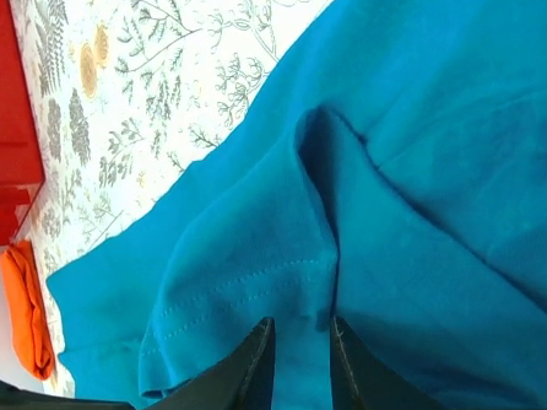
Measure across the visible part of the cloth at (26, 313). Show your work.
Actual span ≈ 19.2 cm
Endpoints: (12, 245), (40, 379)
Apparent span = √((40 − 12)² + (379 − 245)²) = 137 px
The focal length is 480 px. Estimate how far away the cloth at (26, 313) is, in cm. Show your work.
Depth = focal length × actual span ÷ apparent span = 480 × 19.2 ÷ 137 = 67.3 cm
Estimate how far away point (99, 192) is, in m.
0.376
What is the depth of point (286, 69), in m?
0.154
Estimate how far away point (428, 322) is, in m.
0.126
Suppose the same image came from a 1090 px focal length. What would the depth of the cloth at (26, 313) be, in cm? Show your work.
Depth = focal length × actual span ÷ apparent span = 1090 × 19.2 ÷ 137 = 152.8 cm
